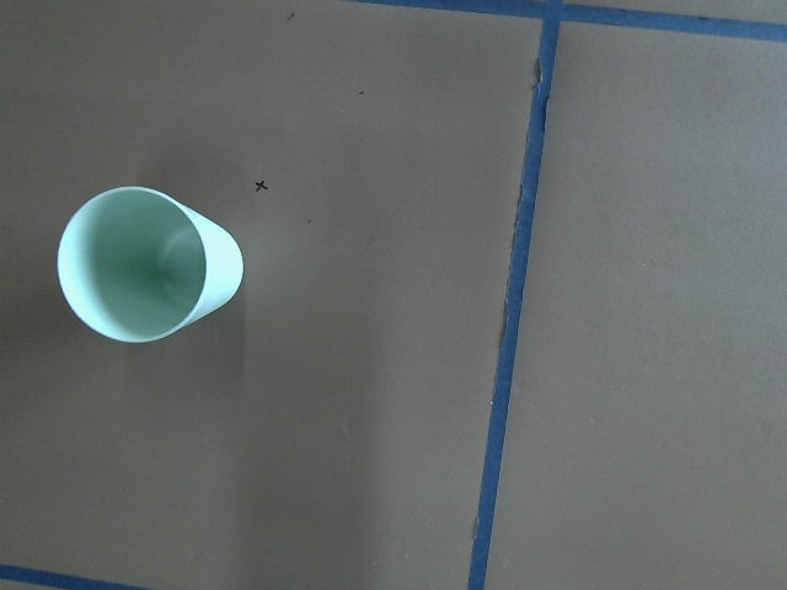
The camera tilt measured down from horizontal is 86°.
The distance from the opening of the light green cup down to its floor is 8.0 centimeters.
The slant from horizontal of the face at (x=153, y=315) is 86°.
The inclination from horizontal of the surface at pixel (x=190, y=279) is 3°.
